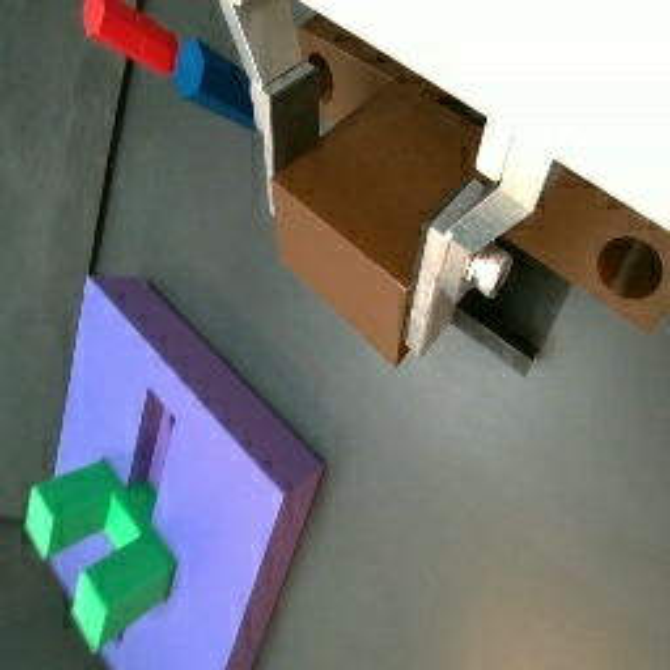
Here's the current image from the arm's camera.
is point x=218, y=247 further away than 0.2 meters from cam
Yes or no?
yes
What depth does the camera see point x=553, y=553 at? A rough figure will do. Tell me briefly.
Estimated at 0.23 meters.
Please compute the straight-line distance between point x=108, y=459 and point x=163, y=626. A rough figure will do. Answer in a sentence.
I get 0.11 meters.
What's the 3D distance point x=108, y=69 to point x=218, y=247? A rough figure will do. Tell me briefly.
About 0.17 meters, straight-line.
Can you tell how far point x=108, y=69 is from the camera? A rough figure will do. Tell me briefly.
Somewhere near 0.37 meters.
How far away does point x=108, y=459 sit from the point where this was shot? A rough figure will do. Tell me briefly.
Around 0.35 meters.
